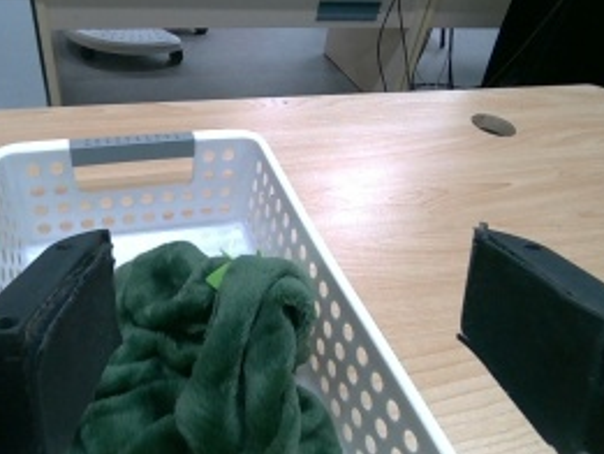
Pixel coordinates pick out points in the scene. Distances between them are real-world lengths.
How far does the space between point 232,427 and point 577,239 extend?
0.371 m

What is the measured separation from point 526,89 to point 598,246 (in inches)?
12.31

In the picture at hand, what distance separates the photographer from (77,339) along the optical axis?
7.5cm

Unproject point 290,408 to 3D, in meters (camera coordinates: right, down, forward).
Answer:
(-0.005, 0.068, 0.189)

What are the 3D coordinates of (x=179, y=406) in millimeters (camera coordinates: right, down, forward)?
(-46, 68, 184)

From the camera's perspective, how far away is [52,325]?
0.219 ft

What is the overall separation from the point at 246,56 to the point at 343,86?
0.413 meters

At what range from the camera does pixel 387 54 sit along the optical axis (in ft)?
5.851

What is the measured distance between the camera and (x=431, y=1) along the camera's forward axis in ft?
5.282

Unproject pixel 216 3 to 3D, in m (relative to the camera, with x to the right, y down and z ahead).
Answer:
(-0.242, -0.626, 1.390)

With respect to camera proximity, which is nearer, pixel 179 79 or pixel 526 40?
pixel 526 40

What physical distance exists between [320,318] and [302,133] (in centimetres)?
27.6

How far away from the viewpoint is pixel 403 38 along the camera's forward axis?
169.2cm

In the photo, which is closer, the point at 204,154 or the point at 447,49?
the point at 204,154

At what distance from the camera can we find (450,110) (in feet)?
1.972

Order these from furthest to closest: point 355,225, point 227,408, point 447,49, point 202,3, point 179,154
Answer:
1. point 447,49
2. point 202,3
3. point 355,225
4. point 179,154
5. point 227,408

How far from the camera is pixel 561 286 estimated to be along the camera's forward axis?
8.1 centimetres

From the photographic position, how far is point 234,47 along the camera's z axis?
2.063 meters

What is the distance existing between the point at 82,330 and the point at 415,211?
38.3cm

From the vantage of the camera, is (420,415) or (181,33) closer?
(420,415)

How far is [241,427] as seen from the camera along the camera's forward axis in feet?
0.605

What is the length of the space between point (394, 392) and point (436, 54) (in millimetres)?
1894

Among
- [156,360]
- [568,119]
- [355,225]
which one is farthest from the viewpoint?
[568,119]
